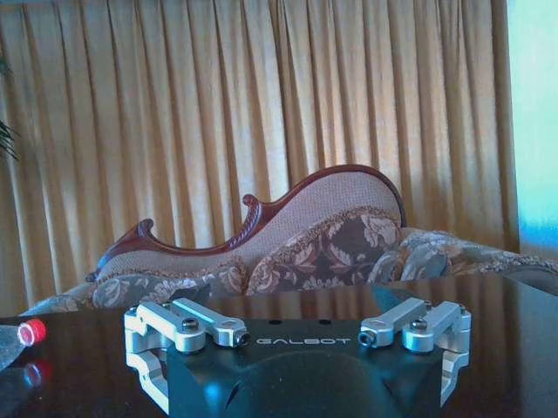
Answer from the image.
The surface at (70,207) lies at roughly 2.32 m from the camera.
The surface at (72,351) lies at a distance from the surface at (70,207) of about 2.19 m.
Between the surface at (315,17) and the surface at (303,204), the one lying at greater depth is the surface at (315,17).
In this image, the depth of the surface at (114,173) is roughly 2.31 m.
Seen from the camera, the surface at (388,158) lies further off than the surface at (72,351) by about 1.89 m.
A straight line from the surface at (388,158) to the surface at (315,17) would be 1.08 m long.
